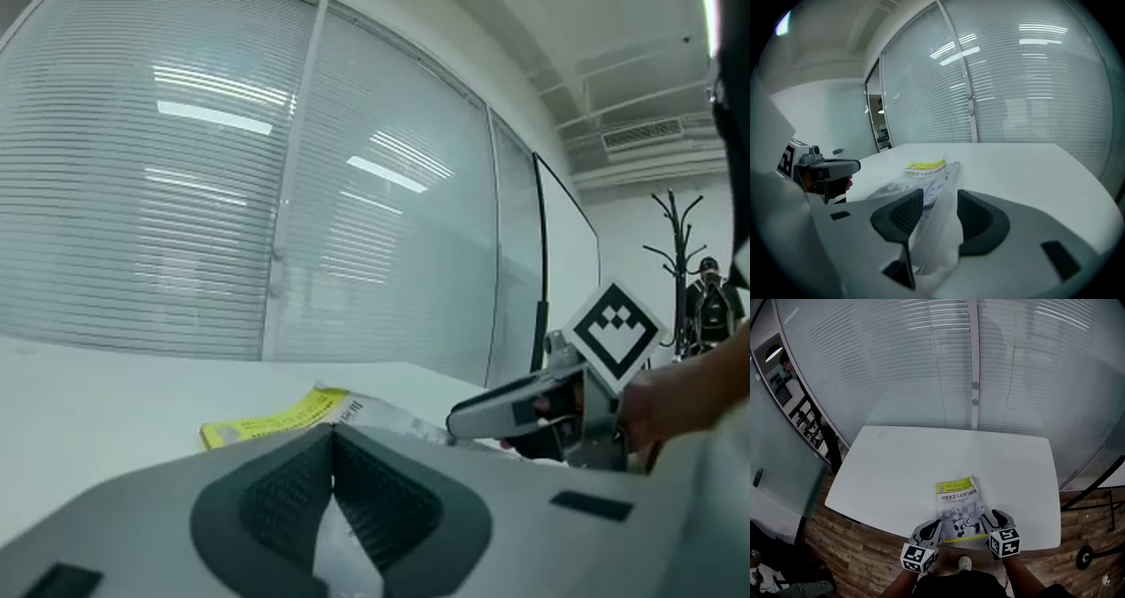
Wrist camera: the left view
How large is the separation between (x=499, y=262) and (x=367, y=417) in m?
1.185

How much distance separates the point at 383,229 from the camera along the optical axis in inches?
31.21

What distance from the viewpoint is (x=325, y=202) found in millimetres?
670

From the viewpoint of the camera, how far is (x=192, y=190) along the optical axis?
466 millimetres

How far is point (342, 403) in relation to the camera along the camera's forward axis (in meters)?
0.279

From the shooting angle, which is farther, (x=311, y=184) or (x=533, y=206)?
(x=533, y=206)

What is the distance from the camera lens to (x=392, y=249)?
814mm

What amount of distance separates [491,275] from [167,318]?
1267mm

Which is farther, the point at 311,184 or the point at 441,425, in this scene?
the point at 311,184

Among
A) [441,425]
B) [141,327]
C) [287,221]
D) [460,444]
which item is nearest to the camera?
[460,444]

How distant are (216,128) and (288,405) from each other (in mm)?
683

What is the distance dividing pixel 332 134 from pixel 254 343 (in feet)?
2.172

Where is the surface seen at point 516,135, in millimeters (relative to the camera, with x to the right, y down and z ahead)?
(954, -1049, 1403)

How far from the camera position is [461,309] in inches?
40.86

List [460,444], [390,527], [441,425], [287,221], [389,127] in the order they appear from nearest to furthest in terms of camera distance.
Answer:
[390,527]
[460,444]
[441,425]
[287,221]
[389,127]

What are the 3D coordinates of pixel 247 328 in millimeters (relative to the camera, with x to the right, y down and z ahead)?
(-313, 77, 558)

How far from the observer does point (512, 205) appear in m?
1.317

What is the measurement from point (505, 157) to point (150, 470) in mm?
1759

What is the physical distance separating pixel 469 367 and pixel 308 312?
80.6 centimetres

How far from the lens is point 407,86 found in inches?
34.24

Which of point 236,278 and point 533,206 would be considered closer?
point 236,278

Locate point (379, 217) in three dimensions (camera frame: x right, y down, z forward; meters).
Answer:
(0.017, -0.261, 0.782)

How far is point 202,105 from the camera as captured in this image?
45.6cm
